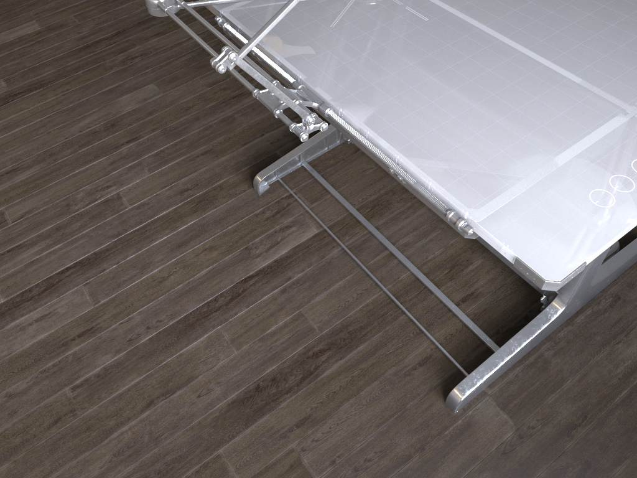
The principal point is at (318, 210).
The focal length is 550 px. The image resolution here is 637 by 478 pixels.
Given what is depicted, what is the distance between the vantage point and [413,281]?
1.79 metres

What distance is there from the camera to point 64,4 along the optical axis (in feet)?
10.3

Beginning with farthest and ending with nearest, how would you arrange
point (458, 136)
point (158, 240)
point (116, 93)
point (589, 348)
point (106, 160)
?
point (116, 93)
point (106, 160)
point (158, 240)
point (589, 348)
point (458, 136)

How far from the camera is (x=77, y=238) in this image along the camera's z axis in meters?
2.02

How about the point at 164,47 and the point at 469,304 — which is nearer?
the point at 469,304

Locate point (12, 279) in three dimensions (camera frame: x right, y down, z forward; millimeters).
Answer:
(-1071, 243, 1926)

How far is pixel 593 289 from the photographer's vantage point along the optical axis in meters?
1.62

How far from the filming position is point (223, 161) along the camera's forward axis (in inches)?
87.2

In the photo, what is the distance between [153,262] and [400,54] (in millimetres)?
1142

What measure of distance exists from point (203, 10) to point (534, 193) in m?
2.46

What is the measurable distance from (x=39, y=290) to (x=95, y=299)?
0.70 feet

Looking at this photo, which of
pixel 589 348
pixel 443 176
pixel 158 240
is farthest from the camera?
pixel 158 240

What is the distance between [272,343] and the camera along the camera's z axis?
1.69m

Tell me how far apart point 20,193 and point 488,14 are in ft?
6.10

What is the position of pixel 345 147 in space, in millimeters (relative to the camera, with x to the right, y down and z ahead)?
(109, -250, 2210)

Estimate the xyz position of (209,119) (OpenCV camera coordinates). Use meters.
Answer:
(-0.47, -0.39, 2.39)

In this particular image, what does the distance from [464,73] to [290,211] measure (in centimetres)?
96

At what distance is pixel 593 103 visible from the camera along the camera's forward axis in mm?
1121

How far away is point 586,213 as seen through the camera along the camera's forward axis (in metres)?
0.94

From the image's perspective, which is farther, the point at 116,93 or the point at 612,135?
the point at 116,93

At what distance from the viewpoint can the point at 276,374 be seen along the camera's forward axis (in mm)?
1624

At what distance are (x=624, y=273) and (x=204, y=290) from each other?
1.35m

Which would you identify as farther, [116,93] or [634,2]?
[116,93]
